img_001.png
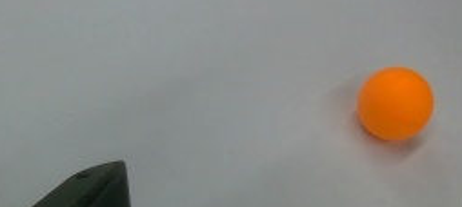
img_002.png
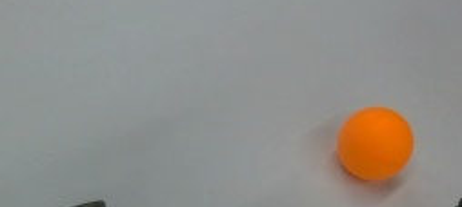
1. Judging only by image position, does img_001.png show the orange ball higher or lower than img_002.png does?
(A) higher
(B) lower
(A)
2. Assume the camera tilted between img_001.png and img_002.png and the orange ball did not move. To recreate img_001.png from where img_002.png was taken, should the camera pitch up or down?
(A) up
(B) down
(B)
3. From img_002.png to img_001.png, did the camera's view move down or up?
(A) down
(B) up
(A)
